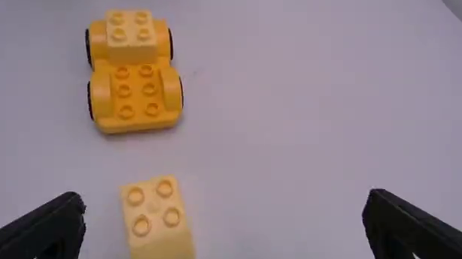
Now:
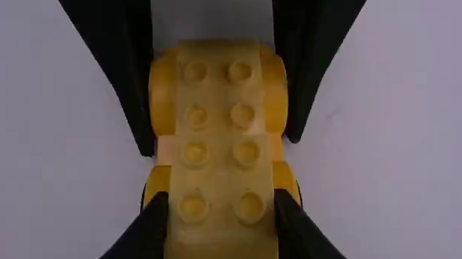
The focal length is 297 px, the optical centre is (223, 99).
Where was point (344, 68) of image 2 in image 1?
[202, 49]
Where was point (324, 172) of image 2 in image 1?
[190, 101]
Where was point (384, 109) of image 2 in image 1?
[226, 69]
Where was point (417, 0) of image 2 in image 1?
[245, 17]
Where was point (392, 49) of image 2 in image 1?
[231, 40]
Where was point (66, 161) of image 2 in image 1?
[12, 99]
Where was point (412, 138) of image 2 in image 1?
[243, 83]
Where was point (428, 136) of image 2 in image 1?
[252, 82]
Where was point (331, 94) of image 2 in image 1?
[194, 62]
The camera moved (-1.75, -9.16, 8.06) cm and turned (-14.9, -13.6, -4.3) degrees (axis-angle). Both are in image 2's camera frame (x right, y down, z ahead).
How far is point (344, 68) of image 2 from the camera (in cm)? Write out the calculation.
Same point in image 1: (202, 49)
Lens distortion: small
With the camera's turn undone = (202, 49) rotated by (14.9, 13.6, 4.3) degrees = (282, -37)
Parallax in y = -37 − 68 = -105 px
Pixels from centre = -37 − 99 = -136 px
Depth = (focal length × move down − pixels from centre × move ahead) ÷ parallax = (297 × (-9.16) − (-136) × 8.06) ÷ (-105) = (-2720.52 − (-1096.16)) ÷ (-105) = -1624.36 ÷ (-105) = 15.5 cm
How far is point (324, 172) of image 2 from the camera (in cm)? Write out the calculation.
Same point in image 1: (190, 101)
Lens distortion: small
With the camera's turn undone = (190, 101) rotated by (14.9, 13.6, 4.3) degrees = (264, 22)
Parallax in y = 22 − 172 = -150 px
Pixels from centre = 22 − 99 = -77 px
Depth = (focal length × move down − pixels from centre × move ahead) ÷ parallax = (297 × (-9.16) − (-77) × 8.06) ÷ (-150) = (-2720.52 − (-620.62)) ÷ (-150) = -2099.9 ÷ (-150) = 14.0 cm
